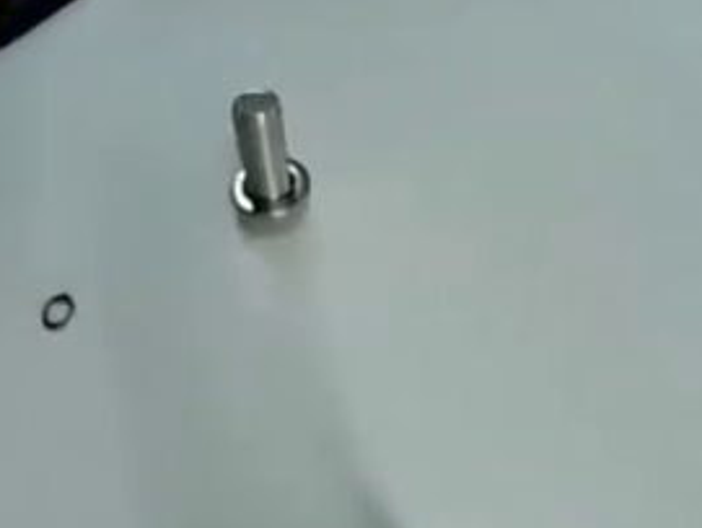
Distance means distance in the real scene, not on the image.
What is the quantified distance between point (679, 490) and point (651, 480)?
0.60 inches

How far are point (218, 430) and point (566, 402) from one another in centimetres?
13.9

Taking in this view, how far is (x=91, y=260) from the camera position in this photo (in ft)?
0.802

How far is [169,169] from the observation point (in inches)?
10.78

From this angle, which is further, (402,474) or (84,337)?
(84,337)

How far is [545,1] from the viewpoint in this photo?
0.379 metres

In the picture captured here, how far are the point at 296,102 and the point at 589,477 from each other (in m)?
0.239

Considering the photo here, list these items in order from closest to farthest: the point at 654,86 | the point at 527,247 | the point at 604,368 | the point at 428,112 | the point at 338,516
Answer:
the point at 338,516 → the point at 604,368 → the point at 527,247 → the point at 428,112 → the point at 654,86

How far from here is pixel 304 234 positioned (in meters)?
0.249

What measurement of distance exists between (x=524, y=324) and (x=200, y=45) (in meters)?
0.268

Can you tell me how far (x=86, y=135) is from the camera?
0.294 meters

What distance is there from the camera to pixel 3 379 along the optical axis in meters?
0.211

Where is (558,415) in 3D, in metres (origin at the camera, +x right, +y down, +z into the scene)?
(0.083, 0.058, 0.202)

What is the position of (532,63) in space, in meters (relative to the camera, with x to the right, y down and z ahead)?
(0.113, -0.135, 0.328)

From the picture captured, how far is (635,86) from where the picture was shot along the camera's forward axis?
1.067 ft

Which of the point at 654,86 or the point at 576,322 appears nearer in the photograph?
the point at 576,322

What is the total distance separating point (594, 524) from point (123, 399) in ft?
0.639

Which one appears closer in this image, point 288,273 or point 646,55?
point 288,273

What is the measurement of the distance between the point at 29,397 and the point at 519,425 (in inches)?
8.17

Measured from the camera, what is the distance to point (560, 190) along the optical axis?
26.7 centimetres

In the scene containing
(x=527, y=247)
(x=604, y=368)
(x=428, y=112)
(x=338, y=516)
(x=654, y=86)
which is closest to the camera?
(x=338, y=516)

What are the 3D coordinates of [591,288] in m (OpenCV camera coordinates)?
(0.109, 0.007, 0.235)

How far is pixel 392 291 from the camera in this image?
0.233 meters
